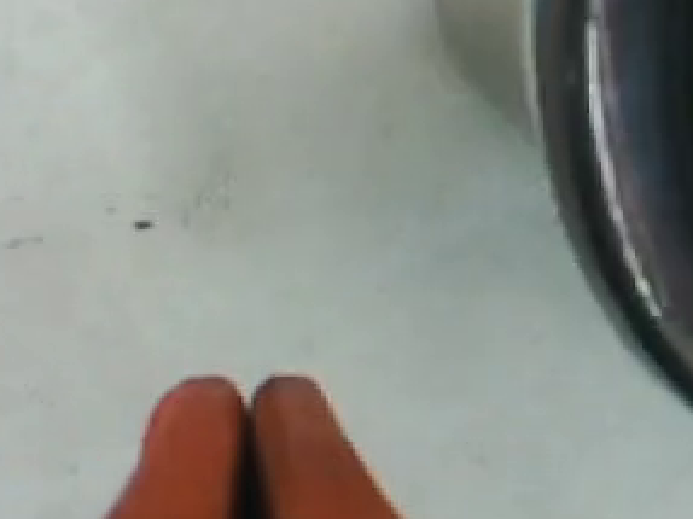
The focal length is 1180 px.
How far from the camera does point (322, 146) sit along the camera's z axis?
0.532 feet

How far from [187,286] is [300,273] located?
1.6 cm

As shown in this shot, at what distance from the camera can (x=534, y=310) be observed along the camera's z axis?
0.179m

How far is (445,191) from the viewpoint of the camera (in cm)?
16.9

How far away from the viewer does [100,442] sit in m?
0.167

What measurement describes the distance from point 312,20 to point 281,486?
0.258ft

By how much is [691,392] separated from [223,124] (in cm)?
7.1

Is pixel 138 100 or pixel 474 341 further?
pixel 474 341

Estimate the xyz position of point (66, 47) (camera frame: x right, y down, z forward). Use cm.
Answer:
(-3.6, -2.7, 14.8)

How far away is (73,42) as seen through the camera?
5.85 inches

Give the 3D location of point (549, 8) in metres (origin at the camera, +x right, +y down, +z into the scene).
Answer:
(0.017, -0.021, 0.099)

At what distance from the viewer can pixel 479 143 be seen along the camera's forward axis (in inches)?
6.62

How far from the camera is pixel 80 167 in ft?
0.505

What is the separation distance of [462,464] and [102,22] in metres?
0.085

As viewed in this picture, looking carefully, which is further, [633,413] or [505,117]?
[633,413]

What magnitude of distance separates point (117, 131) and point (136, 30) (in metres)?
0.014

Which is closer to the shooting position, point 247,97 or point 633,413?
point 247,97

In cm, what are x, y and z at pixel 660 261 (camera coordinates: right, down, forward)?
(2.7, 0.0, 10.7)

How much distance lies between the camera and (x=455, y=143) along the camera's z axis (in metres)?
0.167

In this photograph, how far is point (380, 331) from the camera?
173 millimetres

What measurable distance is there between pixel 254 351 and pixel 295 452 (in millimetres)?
70
